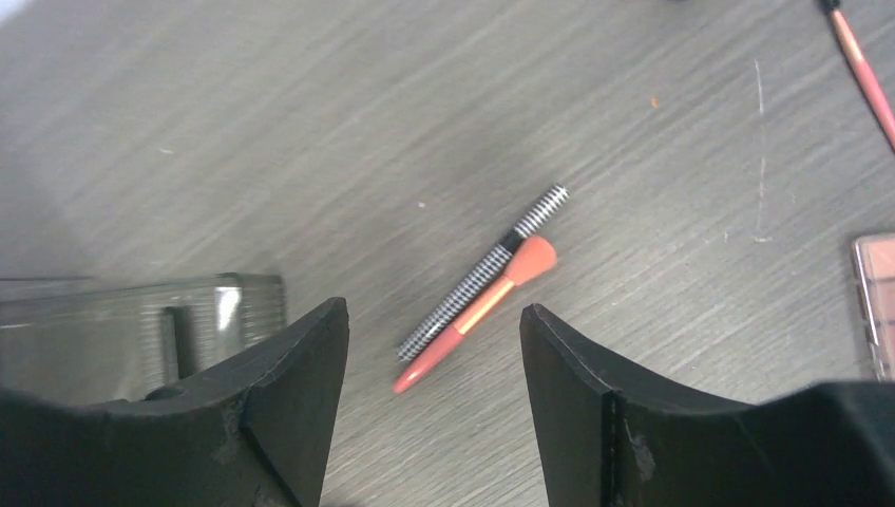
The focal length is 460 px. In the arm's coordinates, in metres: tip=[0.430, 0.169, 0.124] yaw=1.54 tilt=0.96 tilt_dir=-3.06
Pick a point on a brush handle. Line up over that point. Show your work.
Brush handle: pixel (865, 76)
Where the gripper would land: (466, 305)
Gap right in the picture ≈ 0.206 m
Gap up in the picture ≈ 0.116 m
Picture right, in the arm's axes = (cos(yaw), sin(yaw)) = (cos(1.54), sin(1.54)) = (0.031, 1.000)
Picture up, in the arm's axes = (-sin(yaw), cos(yaw)) = (-1.000, 0.031)
Move = gap right * picture right + gap up * picture up = 0.206 * (0.031, 1.000) + 0.116 * (-1.000, 0.031) = (-0.110, 0.210) m
Goal = tip + move = (0.430, 0.169) + (-0.110, 0.210) = (0.320, 0.379) m
Length of the move = sqrt((-0.110)^2 + 0.210^2) = 0.237 m
Lined up already (within 0.02 m)? 0.237 >= 0.02, so no
